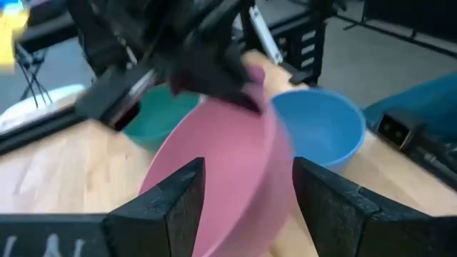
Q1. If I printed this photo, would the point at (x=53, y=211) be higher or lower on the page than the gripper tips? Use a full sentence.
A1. The point at (x=53, y=211) is lower in the photo.

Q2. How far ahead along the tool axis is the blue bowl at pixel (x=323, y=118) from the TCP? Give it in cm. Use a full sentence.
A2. The blue bowl at pixel (x=323, y=118) lies ahead of the gripper tips, along the gripper axis, by 24.5 cm.

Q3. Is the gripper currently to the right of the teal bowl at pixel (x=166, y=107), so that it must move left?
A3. Yes

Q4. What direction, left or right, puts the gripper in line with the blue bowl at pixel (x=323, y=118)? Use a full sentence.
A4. To bring the tool in line with the blue bowl at pixel (x=323, y=118), nudge it right.

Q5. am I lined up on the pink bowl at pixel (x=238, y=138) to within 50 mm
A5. Yes

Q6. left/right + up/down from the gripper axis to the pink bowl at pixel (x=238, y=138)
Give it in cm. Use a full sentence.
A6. The in-plane displacement from the gripper axis to the pink bowl at pixel (x=238, y=138) amounts to 0.2 cm to the left and 2.6 cm down.

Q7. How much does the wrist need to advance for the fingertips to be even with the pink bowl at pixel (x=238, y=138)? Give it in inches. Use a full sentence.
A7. Ignoring sideways offset, the pink bowl at pixel (x=238, y=138) is ahead of the fingertips along the gripper's axis by 4.2 in.

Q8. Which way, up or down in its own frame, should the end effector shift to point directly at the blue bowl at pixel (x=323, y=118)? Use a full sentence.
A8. In the gripper frame, pointing straight at the blue bowl at pixel (x=323, y=118) requires the gripper to move down.

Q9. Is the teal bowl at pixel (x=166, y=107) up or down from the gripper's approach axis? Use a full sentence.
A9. In the gripper's frame, pointing straight at the teal bowl at pixel (x=166, y=107) requires the gripper to move down.

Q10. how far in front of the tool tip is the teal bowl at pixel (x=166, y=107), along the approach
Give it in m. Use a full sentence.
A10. The along-axis distance from the fingertips to the teal bowl at pixel (x=166, y=107) works out to 0.353 m.

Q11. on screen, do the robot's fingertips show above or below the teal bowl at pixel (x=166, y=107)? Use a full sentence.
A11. In the photo, the robot's fingertips are below the teal bowl at pixel (x=166, y=107).

